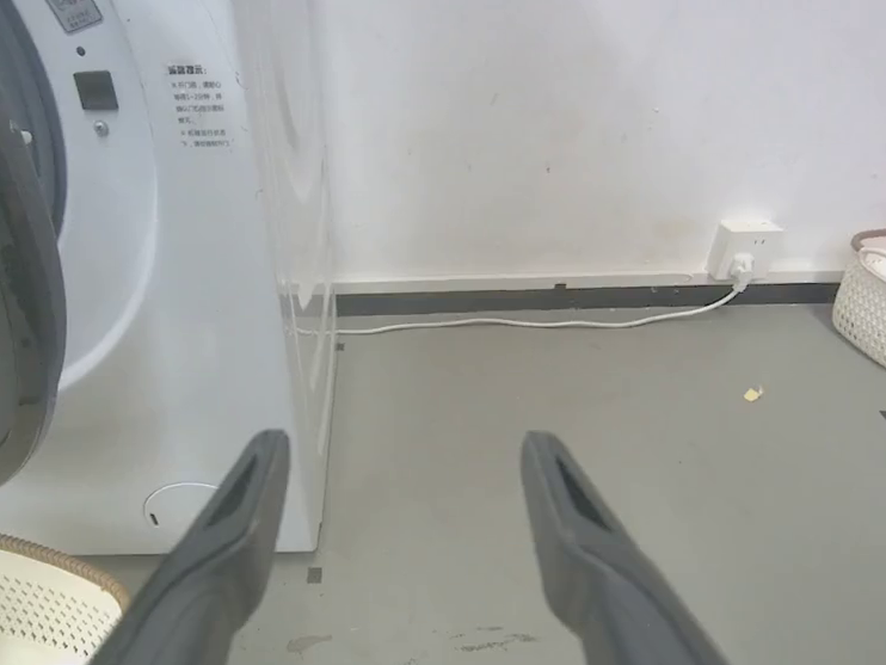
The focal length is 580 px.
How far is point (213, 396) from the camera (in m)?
0.495
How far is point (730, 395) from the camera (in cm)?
87.5
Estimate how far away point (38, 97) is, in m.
0.360
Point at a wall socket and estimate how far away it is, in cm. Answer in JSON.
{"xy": [744, 236], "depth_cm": 95.9}
